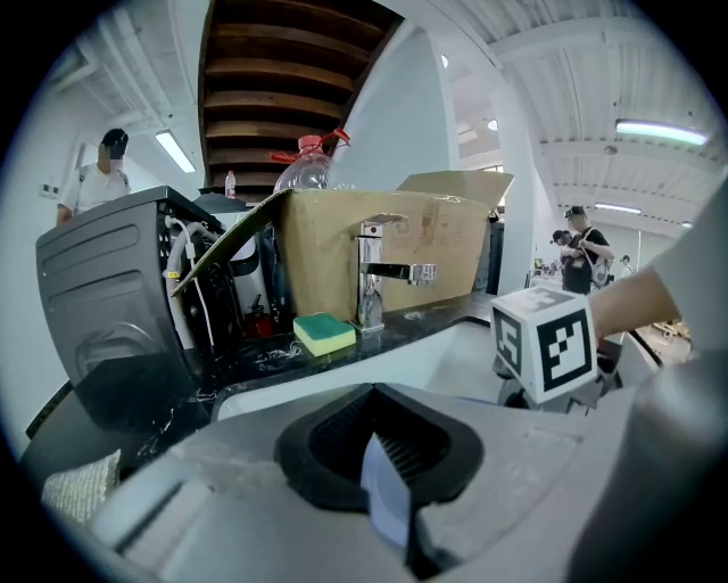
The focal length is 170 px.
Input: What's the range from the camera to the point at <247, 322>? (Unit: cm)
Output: It's about 71.5 centimeters away.
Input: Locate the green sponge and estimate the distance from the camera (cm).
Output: <323, 334>, 21.7 centimeters
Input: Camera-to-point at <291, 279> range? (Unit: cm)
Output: That's 33.8 centimeters.
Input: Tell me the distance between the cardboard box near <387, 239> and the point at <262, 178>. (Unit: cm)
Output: That's roughly 200.1 centimeters.
